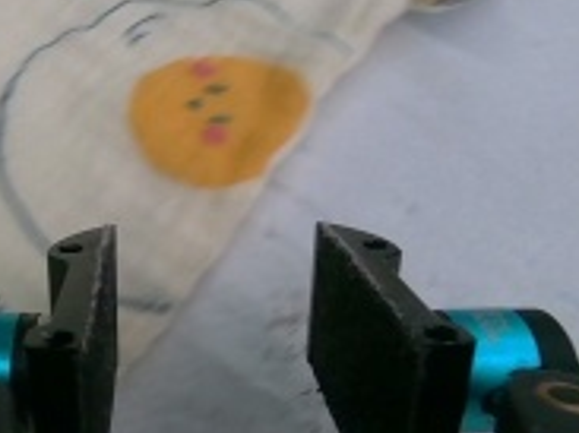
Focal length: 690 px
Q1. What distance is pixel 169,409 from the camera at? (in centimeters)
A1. approximately 10.9 cm

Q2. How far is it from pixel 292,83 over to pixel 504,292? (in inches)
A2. approximately 2.3 in

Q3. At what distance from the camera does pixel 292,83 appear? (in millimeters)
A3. approximately 150 mm

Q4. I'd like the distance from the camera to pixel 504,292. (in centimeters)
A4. approximately 13.3 cm

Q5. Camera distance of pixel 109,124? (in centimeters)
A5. approximately 13.6 cm

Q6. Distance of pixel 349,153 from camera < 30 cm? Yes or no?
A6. yes

